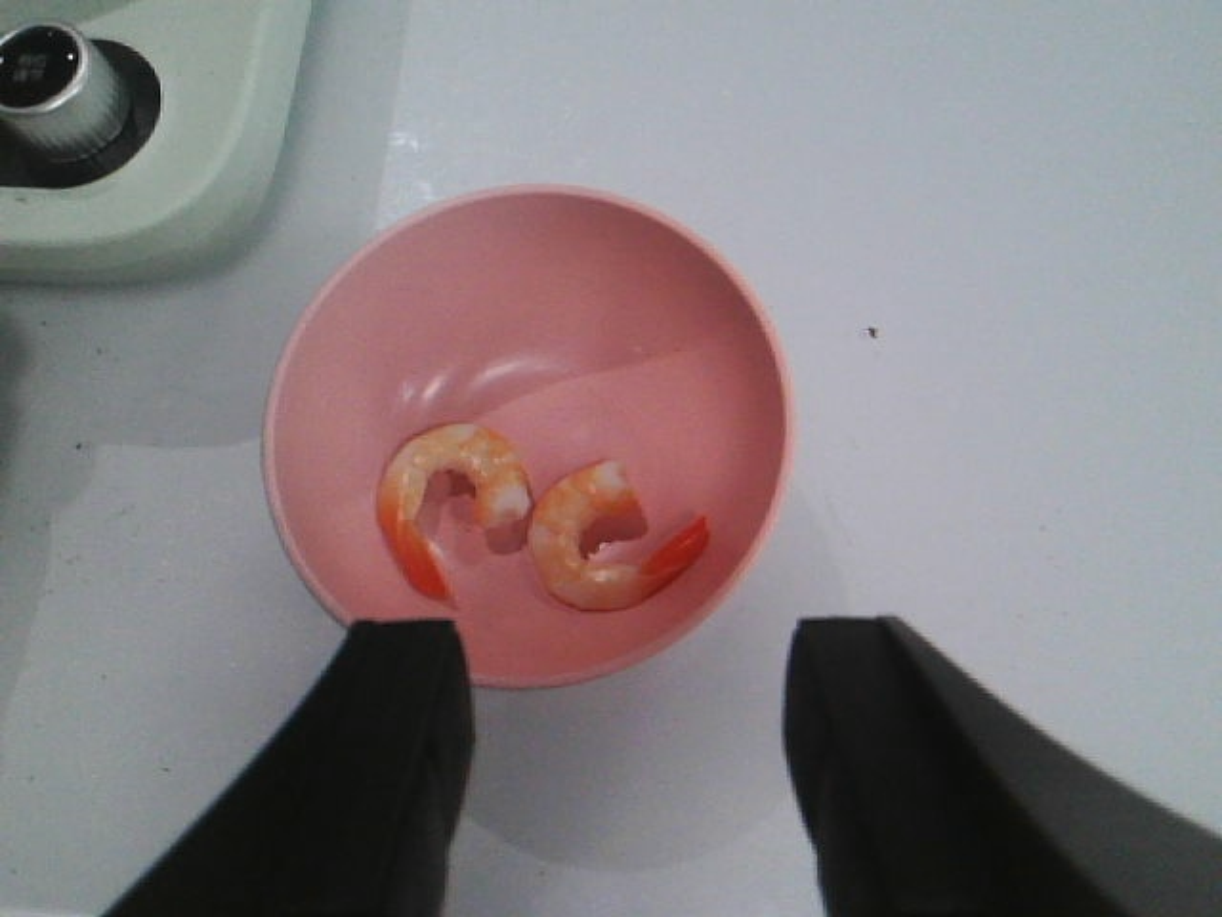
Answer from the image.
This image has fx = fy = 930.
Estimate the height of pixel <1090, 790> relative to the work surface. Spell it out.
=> nineteen centimetres
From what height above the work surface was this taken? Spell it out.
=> twenty-eight centimetres
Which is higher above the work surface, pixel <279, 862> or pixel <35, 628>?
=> pixel <279, 862>
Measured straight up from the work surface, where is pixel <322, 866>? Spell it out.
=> twenty centimetres
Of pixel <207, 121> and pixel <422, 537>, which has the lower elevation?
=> pixel <422, 537>
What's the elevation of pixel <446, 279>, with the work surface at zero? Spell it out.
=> four centimetres
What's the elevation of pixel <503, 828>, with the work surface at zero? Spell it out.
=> zero centimetres
